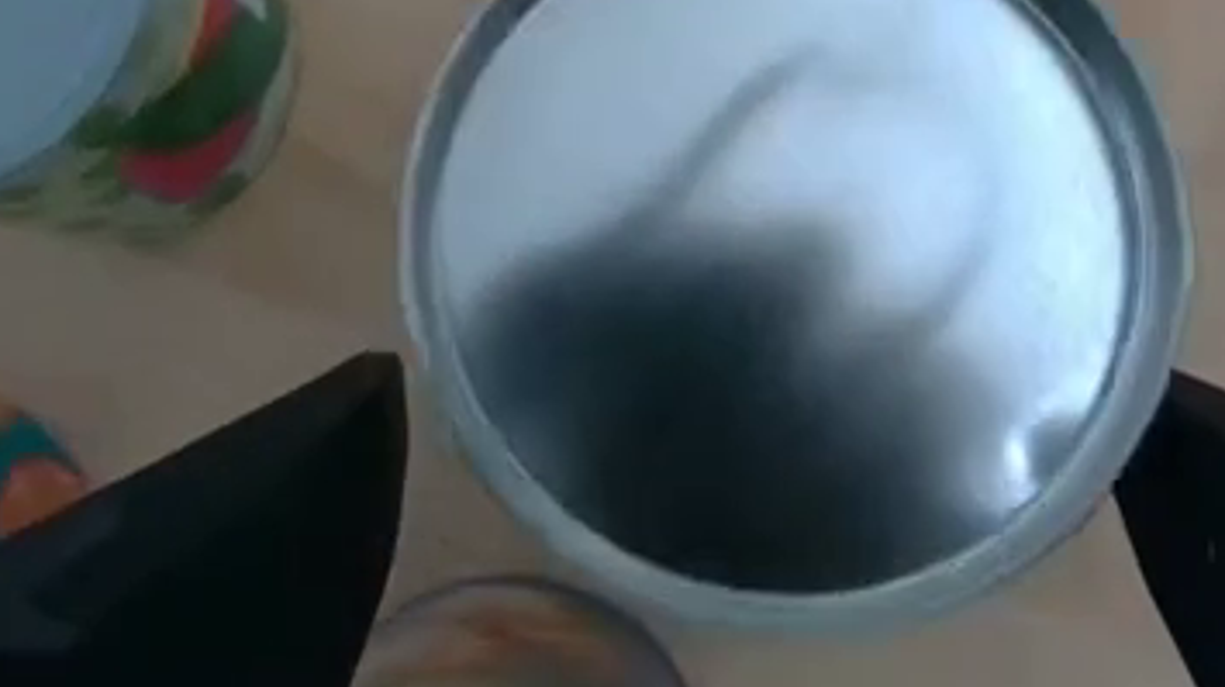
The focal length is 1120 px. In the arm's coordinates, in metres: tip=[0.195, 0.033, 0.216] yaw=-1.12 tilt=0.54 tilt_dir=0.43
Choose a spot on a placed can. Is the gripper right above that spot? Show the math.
Placed can: at (785, 236)
Where the gripper would land: (783, 421)
Gap right in the image ≈ -0.002 m
Gap up in the image ≈ 0.014 m
Image right, in the arm's axes = (cos(yaw), sin(yaw)) = (cos(-1.12), sin(-1.12)) = (0.436, -0.900)
Image up, in the arm's axes = (-sin(yaw), cos(yaw)) = (0.900, 0.436)
Move = gap right × image right + gap up × image up = -0.002 × (0.436, -0.900) + 0.014 × (0.900, 0.436) = (0.012, 0.008) m
Goal = tip + move = (0.195, 0.033) + (0.012, 0.008) = (0.207, 0.041) m
Distance to move = √(0.012² + 0.008²) = 0.014 m
Lined up (within 0.02 m)? 0.014 < 0.02, so yes
